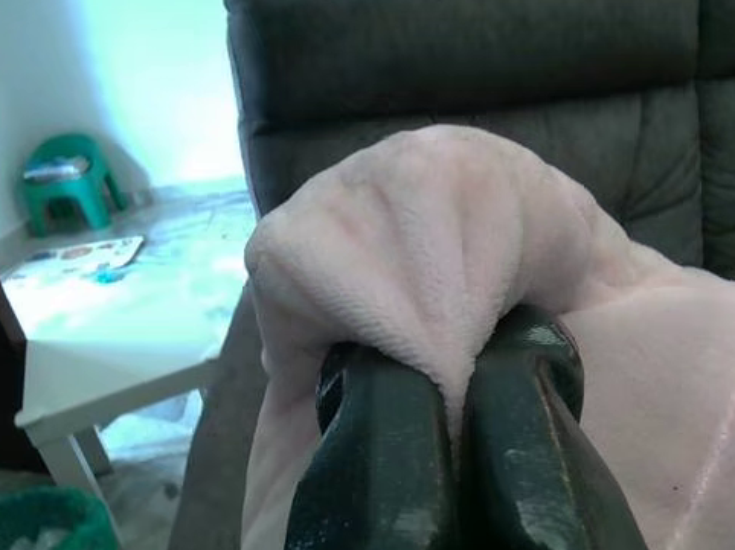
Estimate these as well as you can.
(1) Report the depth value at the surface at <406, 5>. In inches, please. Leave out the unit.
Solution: 33.3
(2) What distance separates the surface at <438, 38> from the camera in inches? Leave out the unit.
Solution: 33.5
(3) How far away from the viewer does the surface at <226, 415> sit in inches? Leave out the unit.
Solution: 21.9
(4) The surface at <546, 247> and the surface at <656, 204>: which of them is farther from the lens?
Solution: surface at <656, 204>
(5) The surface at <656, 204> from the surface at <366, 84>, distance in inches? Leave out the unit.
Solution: 18.1
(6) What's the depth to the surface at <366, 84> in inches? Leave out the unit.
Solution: 33.9
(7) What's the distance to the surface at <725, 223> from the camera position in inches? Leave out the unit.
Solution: 36.1
